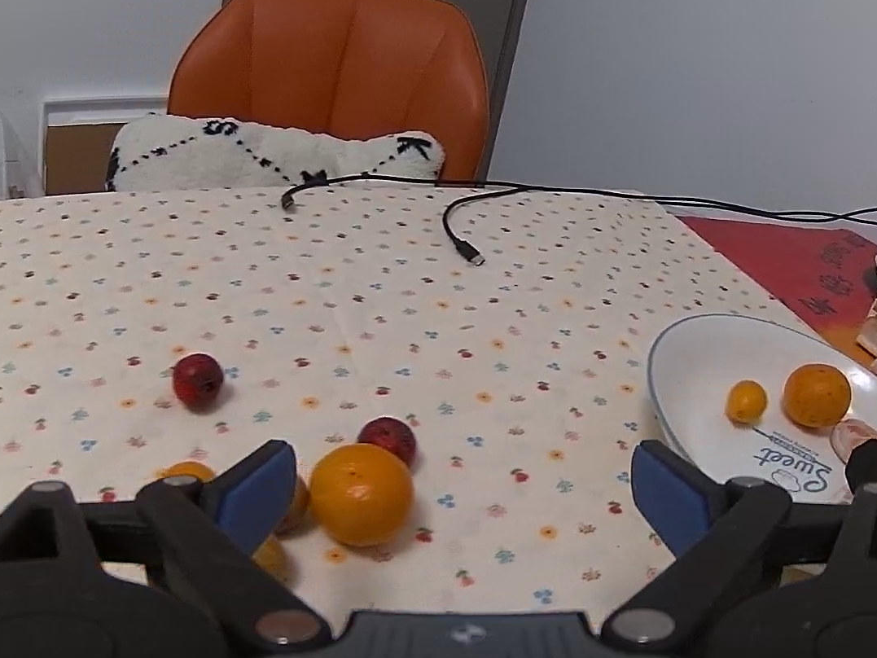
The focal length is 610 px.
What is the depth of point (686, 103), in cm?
119.1
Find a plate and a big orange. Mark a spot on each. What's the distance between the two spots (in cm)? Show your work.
Plate: at (700, 354), depth ≈ 33.8 cm
Big orange: at (361, 487), depth ≈ 20.3 cm
Difference across the image ≈ 17.7 cm
Depth difference = 33.8 - 20.3 = 13.5 cm
Total distance = √(difference across the image² + depth difference²) = √(17.7² + 13.5²) = 22.3 cm
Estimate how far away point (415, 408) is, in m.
0.291
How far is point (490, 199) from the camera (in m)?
0.561
